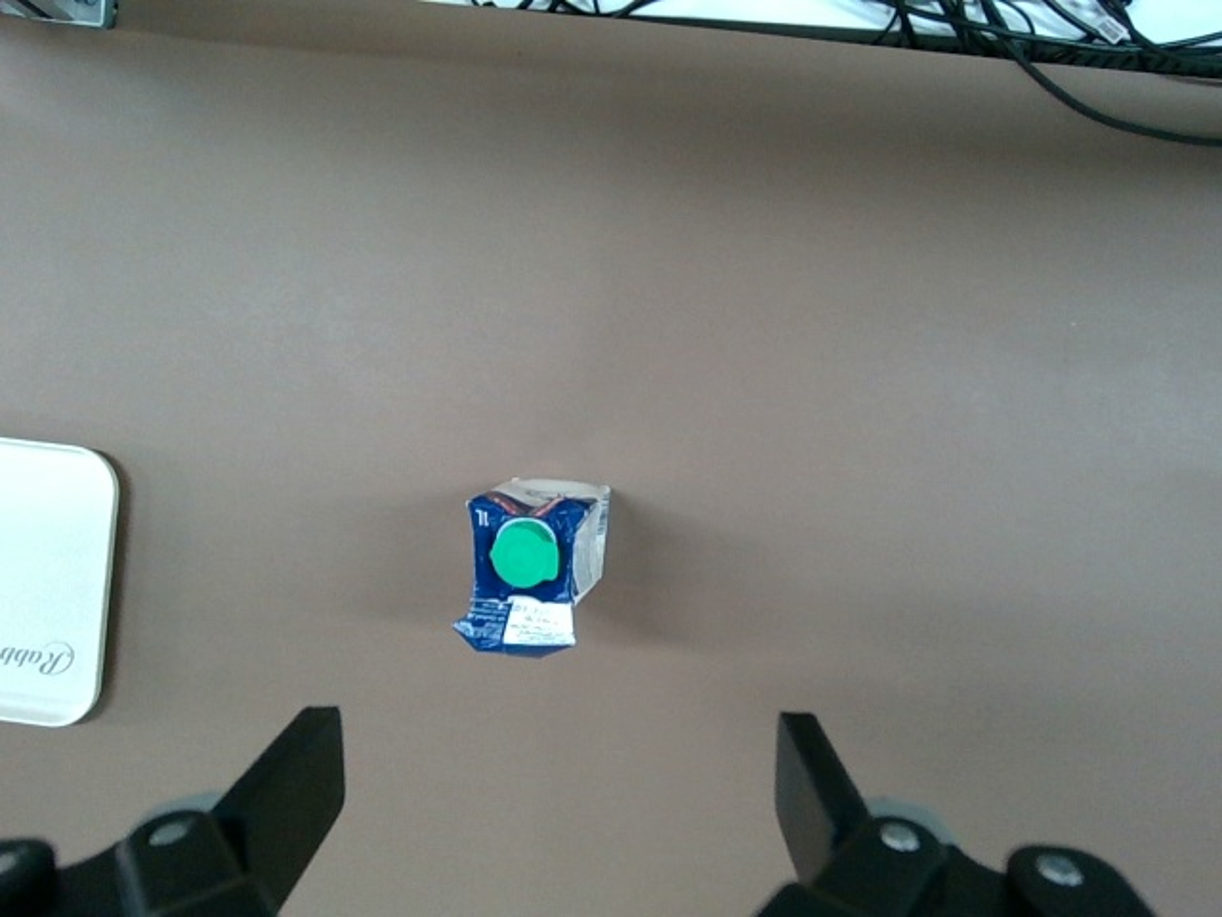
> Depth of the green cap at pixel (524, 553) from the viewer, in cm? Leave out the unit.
36.6
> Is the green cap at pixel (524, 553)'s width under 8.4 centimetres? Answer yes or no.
yes
